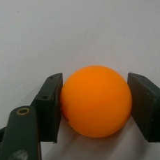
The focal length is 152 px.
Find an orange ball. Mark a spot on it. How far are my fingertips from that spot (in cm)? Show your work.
Where the fingertips would meet: at (93, 86), depth ~ 11.2 cm
Orange ball: at (96, 101), depth ~ 7.6 cm
Ahead = object depth - fingertip depth = 7.6 - 11.2 = -3.6 cm
Right of the fingertips ~ -0.2 cm
Down from the fingertips ~ 0.7 cm
Distance = sqrt(ahead**2 + right**2 + down**2) = sqrt((-3.6)**2 + (-0.2)**2 + 0.7**2) = 3.7 cm
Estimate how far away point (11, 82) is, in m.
0.116
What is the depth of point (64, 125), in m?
0.100
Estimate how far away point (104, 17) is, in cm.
15.0
